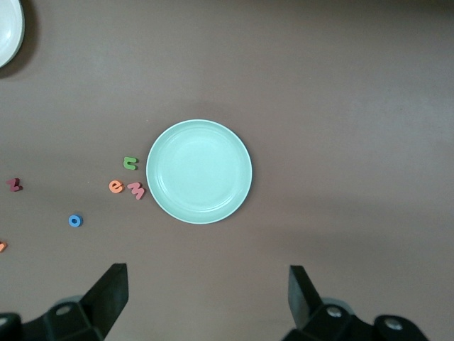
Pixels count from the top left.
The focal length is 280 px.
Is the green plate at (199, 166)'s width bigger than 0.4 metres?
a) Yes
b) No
b
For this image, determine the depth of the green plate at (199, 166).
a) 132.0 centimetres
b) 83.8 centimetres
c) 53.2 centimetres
c
